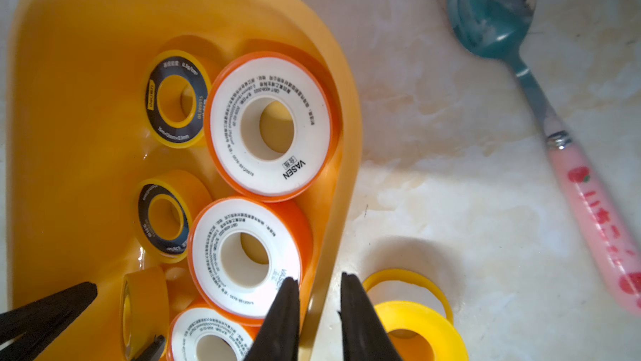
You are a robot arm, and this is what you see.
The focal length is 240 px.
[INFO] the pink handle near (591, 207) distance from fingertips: 126 mm.
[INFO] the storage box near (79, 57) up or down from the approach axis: Up.
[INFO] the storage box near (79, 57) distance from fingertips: 165 mm.
